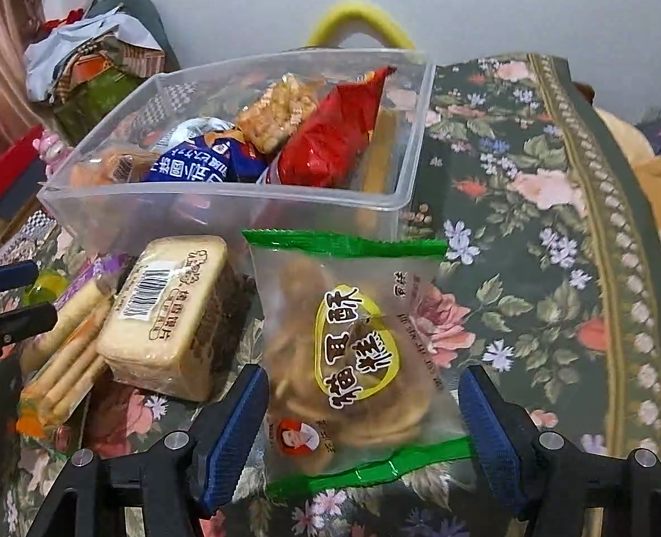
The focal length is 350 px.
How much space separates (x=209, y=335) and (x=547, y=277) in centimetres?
17.0

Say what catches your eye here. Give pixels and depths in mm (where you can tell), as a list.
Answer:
- yellow handle [361, 22]: 1074 mm
- barcode [148, 290]: 152 mm
- red pack [335, 134]: 152 mm
- clear plastic bin [237, 210]

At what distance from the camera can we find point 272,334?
13.4cm

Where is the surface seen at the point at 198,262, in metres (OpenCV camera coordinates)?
(-0.063, -0.003, 0.157)

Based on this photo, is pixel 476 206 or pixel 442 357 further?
pixel 476 206

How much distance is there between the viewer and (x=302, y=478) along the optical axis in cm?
11.1

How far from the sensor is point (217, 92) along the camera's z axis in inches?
10.27

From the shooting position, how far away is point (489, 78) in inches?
14.34

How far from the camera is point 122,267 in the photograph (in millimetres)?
196

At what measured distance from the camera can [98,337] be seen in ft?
0.447

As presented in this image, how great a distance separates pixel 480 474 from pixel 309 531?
0.070 meters

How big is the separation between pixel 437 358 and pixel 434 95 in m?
0.341

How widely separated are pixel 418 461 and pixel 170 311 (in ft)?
0.388

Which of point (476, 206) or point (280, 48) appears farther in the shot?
point (280, 48)

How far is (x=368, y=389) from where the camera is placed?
0.107 m

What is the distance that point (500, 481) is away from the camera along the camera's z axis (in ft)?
0.210

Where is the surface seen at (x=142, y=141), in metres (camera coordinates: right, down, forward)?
(-0.169, -0.114, 0.262)

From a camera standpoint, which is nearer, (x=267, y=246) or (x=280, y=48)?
(x=267, y=246)
